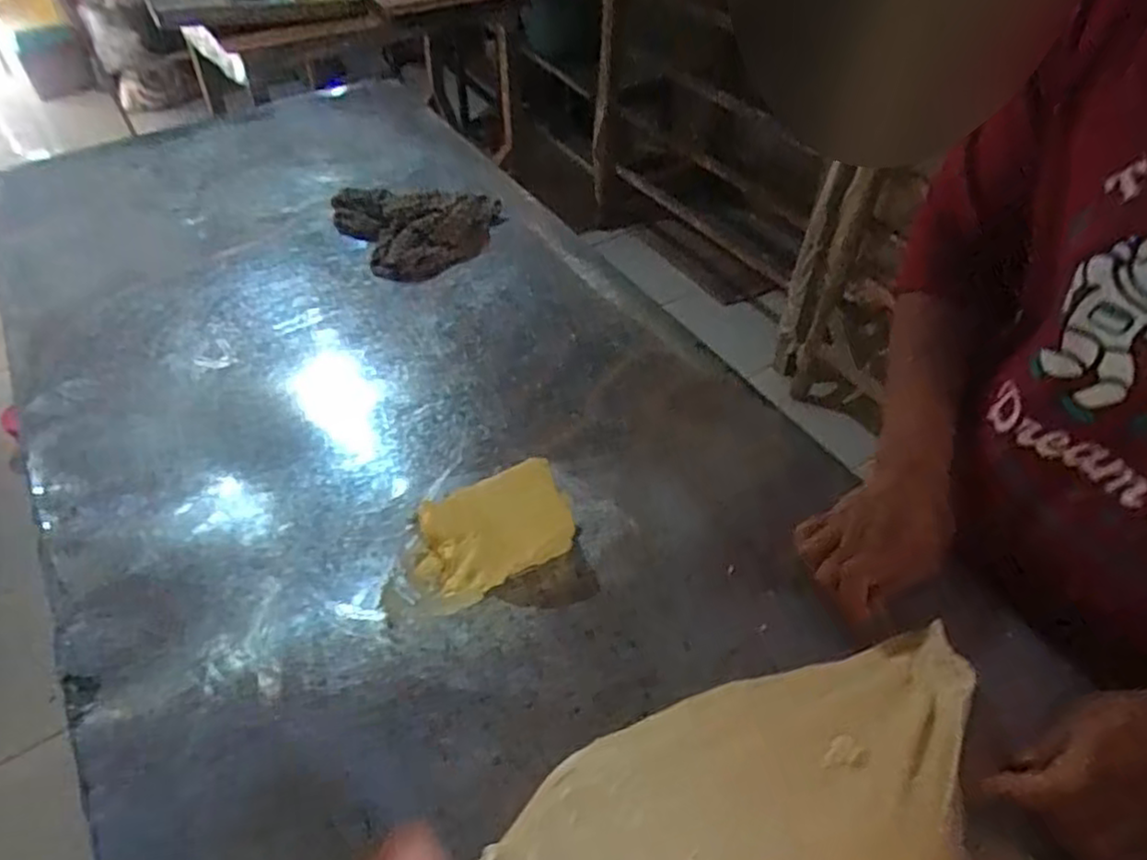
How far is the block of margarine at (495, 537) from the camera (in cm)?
57.3
